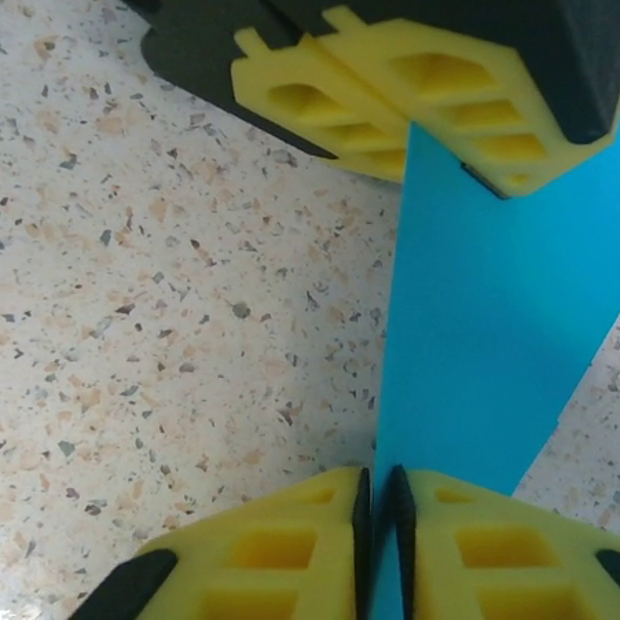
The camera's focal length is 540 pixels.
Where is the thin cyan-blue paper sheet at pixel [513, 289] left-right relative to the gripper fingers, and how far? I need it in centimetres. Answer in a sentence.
The lateral move that lines the hand up with the thin cyan-blue paper sheet is 3.0cm right.
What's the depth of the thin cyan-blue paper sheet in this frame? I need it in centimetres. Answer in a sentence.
The thin cyan-blue paper sheet is at a depth of 12.5cm.
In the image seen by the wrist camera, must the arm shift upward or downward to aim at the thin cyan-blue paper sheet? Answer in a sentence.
Seen from the hand camera, aiming at the thin cyan-blue paper sheet calls for a shift up.
